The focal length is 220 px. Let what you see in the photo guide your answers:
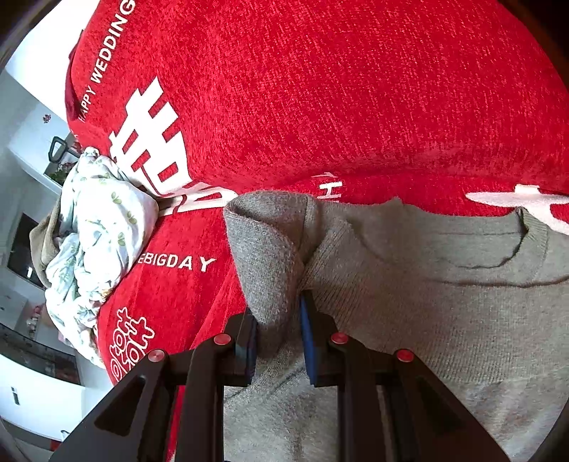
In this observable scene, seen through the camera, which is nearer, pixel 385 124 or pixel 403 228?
pixel 385 124

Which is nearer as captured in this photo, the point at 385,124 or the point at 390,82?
the point at 390,82

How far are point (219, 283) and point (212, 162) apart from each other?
17.1cm

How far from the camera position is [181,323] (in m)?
0.29

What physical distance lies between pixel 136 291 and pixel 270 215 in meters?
0.39

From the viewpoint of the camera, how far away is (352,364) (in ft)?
0.21

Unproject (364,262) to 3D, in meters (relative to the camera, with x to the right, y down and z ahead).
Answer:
(0.058, 0.014, 0.142)

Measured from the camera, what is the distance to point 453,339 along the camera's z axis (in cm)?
10.5

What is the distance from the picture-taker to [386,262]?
0.475 feet

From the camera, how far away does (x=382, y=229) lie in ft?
0.51

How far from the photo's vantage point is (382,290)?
0.13 metres

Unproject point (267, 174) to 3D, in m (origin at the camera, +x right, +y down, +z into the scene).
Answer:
(-0.014, -0.080, 0.250)

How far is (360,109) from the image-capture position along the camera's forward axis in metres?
0.13

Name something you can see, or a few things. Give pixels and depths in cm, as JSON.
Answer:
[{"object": "crumpled white leaf-print cloth", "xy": [96, 227], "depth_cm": 39.7}, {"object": "red cover", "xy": [356, 107], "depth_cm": 13.2}]

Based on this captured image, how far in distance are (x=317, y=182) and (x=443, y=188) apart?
15.8 cm

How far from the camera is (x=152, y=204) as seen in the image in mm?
432

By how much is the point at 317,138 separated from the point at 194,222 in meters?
0.30

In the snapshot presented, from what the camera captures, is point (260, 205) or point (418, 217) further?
point (418, 217)
